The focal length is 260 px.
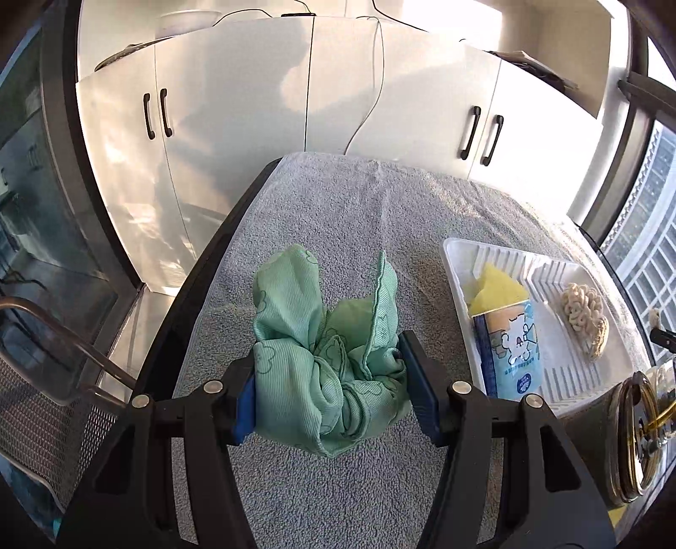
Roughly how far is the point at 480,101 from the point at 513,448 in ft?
1.930

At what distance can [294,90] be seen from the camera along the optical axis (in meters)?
0.431

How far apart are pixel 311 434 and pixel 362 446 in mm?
92

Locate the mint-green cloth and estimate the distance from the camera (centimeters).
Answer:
(325, 359), 9.6 centimeters

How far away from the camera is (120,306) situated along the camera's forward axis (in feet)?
2.827

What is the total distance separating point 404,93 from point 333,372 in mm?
526

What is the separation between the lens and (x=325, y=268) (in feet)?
0.813

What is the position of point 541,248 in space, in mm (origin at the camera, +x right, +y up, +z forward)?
(333, 35, 323)

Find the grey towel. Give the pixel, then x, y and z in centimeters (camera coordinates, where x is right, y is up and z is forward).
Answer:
(338, 220), at (0.4, 5.9, 30.4)

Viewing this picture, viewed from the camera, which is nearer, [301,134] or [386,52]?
[386,52]

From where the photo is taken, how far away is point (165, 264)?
859 mm

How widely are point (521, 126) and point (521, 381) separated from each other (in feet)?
1.853

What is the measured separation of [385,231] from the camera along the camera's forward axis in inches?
11.73

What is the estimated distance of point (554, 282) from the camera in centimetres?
26.5

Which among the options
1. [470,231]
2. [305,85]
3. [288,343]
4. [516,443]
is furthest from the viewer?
[305,85]

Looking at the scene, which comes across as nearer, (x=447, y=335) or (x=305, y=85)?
(x=447, y=335)

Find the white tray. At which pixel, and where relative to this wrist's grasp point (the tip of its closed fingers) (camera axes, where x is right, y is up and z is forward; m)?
(456, 254), offset (0.127, 0.052, 0.121)

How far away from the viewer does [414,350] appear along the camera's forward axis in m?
0.095

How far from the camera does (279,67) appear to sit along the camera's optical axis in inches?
15.51

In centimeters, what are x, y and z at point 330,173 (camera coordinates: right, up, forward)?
(-0.8, 15.2, 39.3)
